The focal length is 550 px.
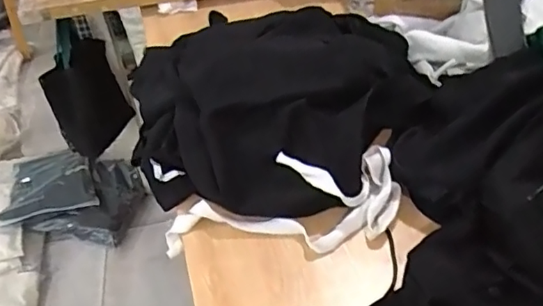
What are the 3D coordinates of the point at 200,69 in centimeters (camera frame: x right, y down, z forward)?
(-9.5, -11.3, 73.6)

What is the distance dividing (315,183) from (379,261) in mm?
111

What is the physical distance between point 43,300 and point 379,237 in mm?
1113

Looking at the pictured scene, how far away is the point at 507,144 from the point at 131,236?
1182mm

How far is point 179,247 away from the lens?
67.1cm

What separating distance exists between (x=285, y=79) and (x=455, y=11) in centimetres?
33.9

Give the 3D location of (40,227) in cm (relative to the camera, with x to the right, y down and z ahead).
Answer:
(-63.7, 20.4, 152.3)

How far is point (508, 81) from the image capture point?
0.644 m

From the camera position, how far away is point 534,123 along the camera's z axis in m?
0.598

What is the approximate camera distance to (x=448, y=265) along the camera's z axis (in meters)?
0.556

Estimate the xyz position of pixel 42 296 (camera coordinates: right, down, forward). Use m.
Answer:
(-0.592, 0.372, 1.438)

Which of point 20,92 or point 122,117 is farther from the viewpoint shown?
point 20,92

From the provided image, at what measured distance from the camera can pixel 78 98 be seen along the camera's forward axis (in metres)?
1.286

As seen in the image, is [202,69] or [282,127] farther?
[202,69]

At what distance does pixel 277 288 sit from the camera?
1.962 ft

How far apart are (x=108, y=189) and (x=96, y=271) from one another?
0.242 meters

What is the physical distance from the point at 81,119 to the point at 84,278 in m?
0.441

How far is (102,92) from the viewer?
4.323 feet

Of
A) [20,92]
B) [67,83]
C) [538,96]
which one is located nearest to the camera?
[538,96]

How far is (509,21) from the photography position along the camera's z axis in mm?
694

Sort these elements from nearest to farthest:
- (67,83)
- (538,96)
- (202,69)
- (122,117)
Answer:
(538,96) < (202,69) < (67,83) < (122,117)

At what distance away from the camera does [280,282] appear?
602 mm

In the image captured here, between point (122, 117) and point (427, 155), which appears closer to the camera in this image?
point (427, 155)
